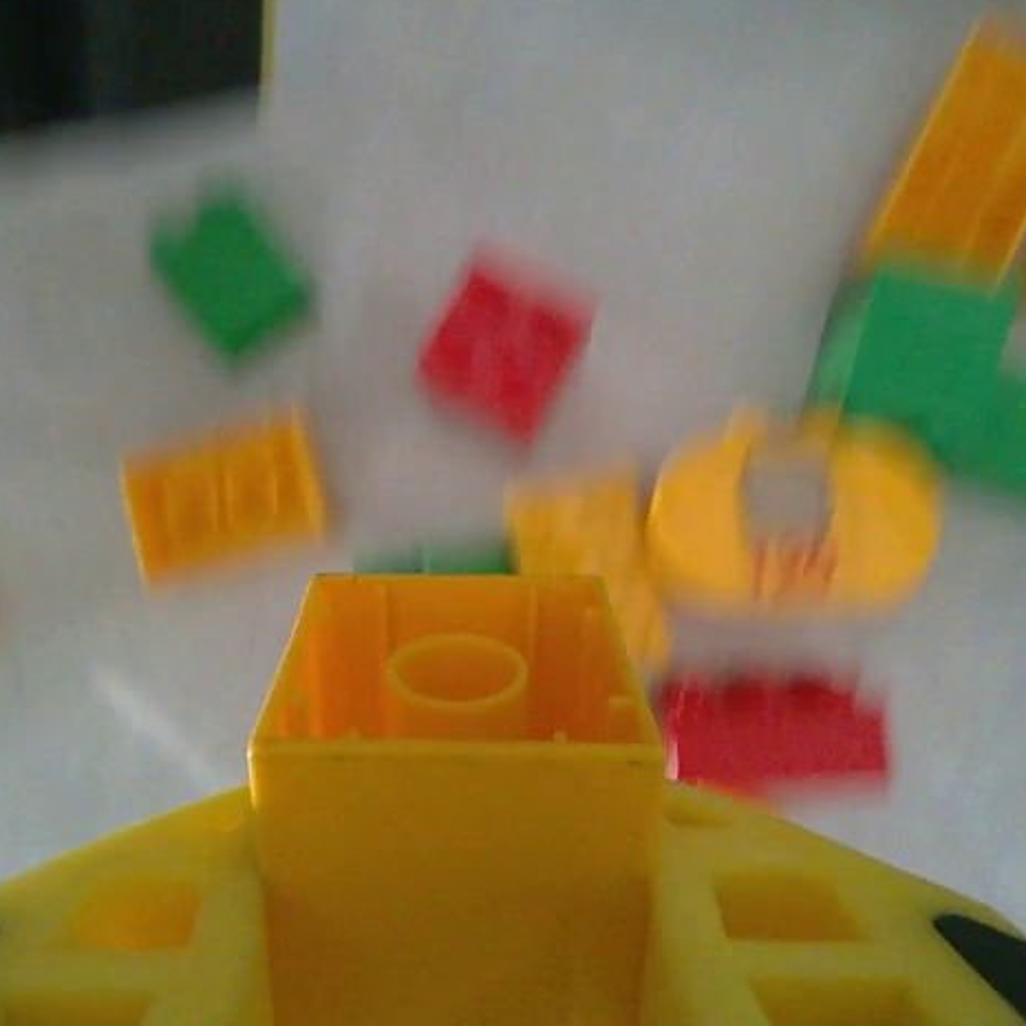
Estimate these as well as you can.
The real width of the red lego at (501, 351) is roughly 3.1 cm.
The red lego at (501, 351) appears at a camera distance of 19.6 cm.
